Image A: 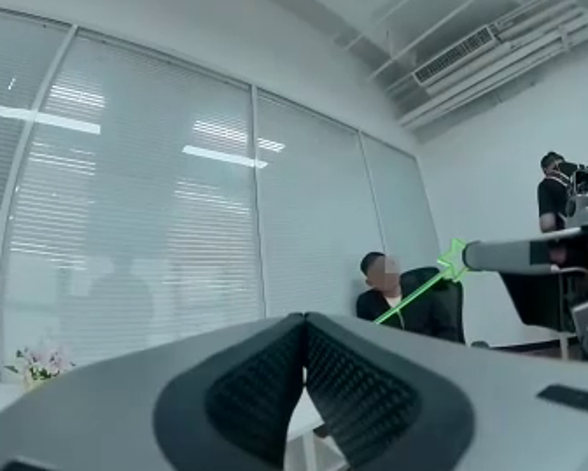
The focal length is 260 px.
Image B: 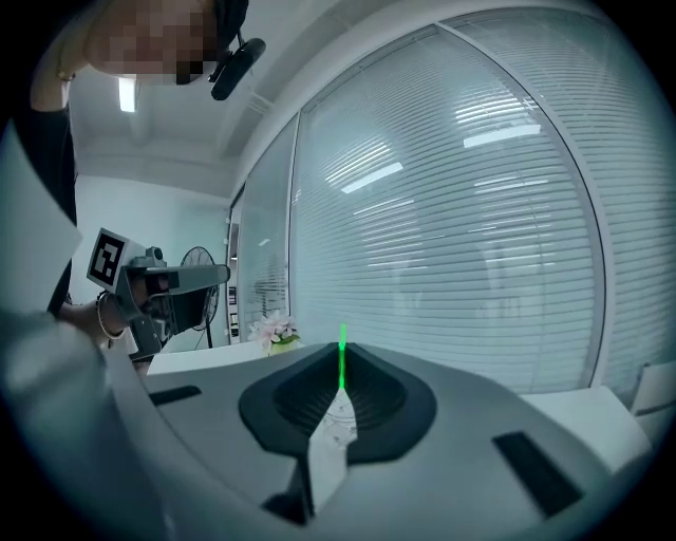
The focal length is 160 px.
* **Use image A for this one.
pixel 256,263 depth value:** 1.3 m.
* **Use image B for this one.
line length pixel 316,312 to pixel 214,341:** 2.2 m.
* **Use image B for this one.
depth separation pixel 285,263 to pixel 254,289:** 0.3 m.
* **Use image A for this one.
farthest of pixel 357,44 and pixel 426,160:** Pixel 426,160.
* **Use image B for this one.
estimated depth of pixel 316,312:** 0.6 m.
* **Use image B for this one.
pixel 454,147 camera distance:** 0.3 m.
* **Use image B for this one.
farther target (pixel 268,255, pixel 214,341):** Pixel 214,341.
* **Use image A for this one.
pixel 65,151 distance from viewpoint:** 0.8 m.
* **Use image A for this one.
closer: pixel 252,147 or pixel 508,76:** Pixel 252,147.
